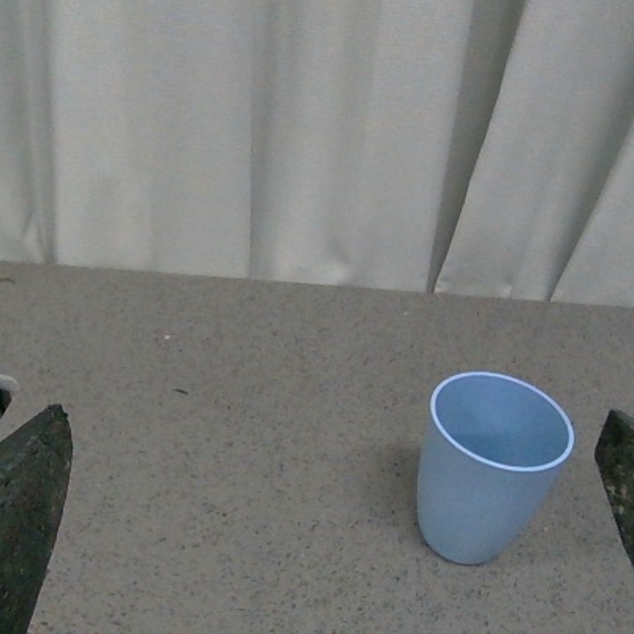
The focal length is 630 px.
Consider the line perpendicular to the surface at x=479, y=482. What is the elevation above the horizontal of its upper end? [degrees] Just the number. 7
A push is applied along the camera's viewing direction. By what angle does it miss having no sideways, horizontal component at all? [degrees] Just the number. 56
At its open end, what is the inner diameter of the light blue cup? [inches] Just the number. 2.9
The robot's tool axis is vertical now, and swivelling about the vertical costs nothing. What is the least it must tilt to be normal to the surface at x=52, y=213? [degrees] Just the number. 87
